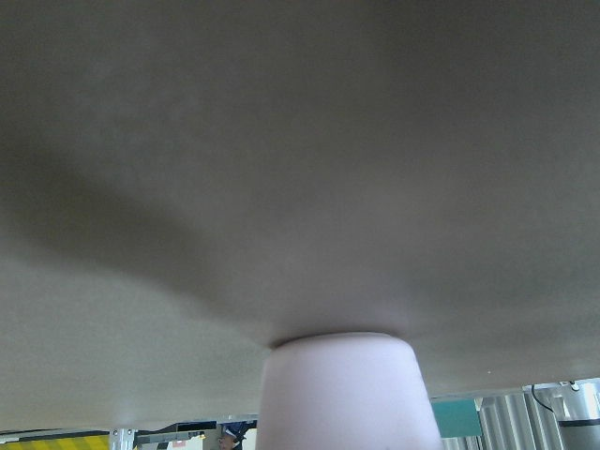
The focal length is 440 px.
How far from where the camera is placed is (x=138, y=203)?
0.170ft

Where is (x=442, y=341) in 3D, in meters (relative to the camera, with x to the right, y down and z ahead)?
(0.057, 0.046, 0.176)

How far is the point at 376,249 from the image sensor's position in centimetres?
7.3

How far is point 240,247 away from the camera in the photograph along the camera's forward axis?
6.7cm

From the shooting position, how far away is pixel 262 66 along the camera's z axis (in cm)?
3.6

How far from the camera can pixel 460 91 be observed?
4.0 cm

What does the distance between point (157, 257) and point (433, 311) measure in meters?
0.082

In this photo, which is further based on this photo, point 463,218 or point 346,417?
point 346,417

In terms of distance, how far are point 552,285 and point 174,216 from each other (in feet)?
0.306

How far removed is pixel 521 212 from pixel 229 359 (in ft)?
0.437

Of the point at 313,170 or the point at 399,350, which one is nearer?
the point at 313,170

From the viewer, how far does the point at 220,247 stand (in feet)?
0.217

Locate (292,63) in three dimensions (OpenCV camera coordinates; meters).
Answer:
(-0.001, -0.014, 0.036)

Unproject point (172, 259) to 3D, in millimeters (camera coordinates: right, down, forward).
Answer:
(-20, 5, 69)

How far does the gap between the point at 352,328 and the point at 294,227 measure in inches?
3.09

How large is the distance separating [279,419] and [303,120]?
0.307 feet

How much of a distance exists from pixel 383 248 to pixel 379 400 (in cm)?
5.8

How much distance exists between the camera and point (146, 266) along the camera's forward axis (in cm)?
7.1

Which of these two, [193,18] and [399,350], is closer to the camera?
[193,18]

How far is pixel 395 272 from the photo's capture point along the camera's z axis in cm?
8.5

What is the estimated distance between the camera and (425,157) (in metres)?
0.048

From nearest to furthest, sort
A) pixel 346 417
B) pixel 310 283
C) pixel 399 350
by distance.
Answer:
pixel 310 283, pixel 346 417, pixel 399 350

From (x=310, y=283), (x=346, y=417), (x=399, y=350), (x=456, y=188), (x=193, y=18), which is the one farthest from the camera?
(x=399, y=350)
